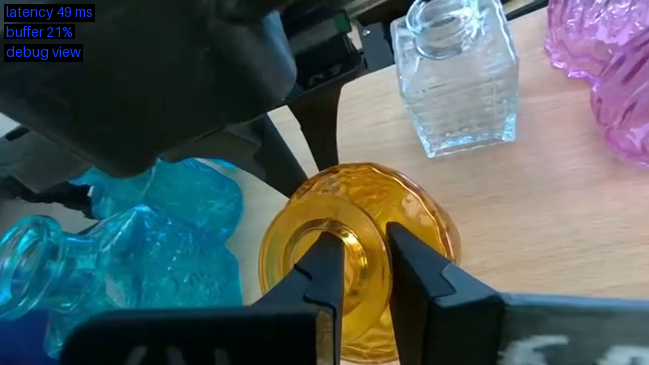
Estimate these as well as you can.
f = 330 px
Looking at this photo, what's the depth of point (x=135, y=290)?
16.6 cm
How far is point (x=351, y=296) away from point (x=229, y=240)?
19.4 cm
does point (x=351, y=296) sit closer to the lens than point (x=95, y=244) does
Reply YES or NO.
YES
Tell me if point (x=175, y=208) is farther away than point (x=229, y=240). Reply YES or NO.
NO
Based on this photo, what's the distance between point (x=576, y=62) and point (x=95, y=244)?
28.4 cm
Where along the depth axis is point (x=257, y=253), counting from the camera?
25.0 cm
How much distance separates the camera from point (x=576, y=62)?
19.3 cm
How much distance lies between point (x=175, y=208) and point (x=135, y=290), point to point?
5.8 cm
